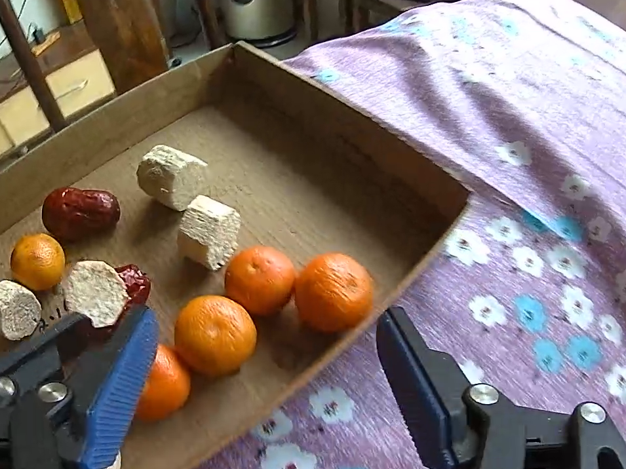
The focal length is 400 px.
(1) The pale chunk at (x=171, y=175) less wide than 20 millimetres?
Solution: no
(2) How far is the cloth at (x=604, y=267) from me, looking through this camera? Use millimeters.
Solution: The depth is 180 millimetres.
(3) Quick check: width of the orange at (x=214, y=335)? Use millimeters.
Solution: Maybe 35 millimetres.
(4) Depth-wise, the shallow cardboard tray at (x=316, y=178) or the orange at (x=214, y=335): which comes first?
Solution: The orange is closer.
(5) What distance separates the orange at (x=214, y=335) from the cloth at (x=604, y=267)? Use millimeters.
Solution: Roughly 231 millimetres.
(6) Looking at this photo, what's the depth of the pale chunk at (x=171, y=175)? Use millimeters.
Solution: It's roughly 208 millimetres from the lens.
